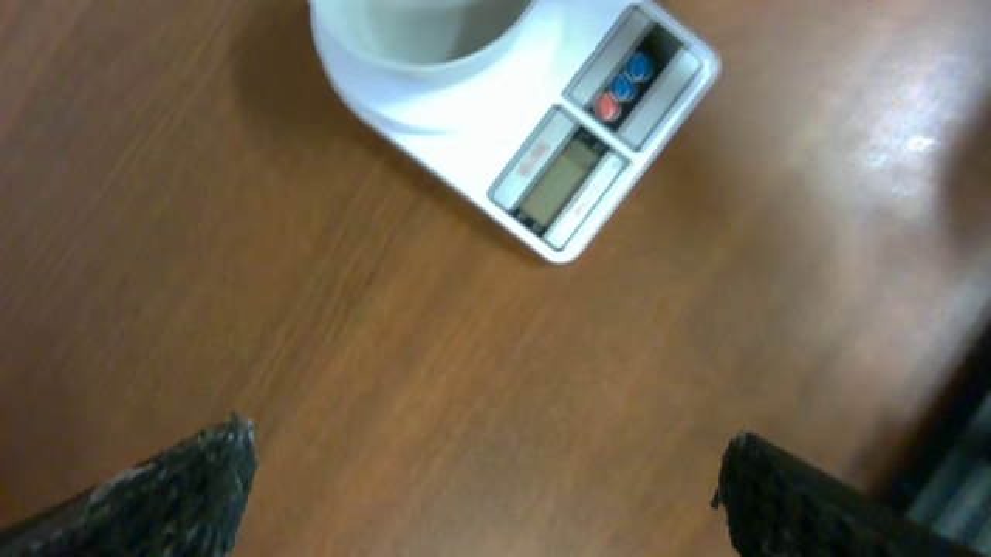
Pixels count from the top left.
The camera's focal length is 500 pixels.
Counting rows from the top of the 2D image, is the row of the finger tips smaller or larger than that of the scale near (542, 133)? Larger.
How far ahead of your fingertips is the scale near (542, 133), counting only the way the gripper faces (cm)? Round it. Approx. 23 centimeters.
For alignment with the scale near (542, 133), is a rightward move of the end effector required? Yes.
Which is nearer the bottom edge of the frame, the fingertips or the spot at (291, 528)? The spot at (291, 528).
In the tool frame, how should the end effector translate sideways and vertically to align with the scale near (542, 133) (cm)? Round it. Right by 3 centimeters, up by 2 centimeters.
